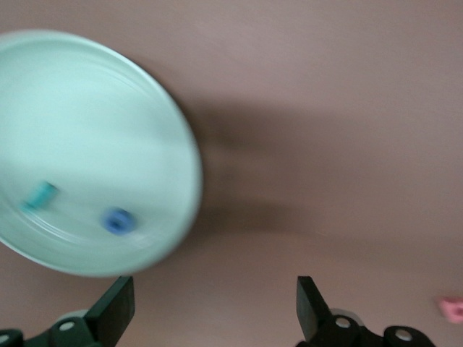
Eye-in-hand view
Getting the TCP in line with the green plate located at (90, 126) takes 108 mm to the left and 97 mm up.
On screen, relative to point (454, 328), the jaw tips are higher.
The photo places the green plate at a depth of 231 mm.
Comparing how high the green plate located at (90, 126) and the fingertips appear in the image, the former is higher.
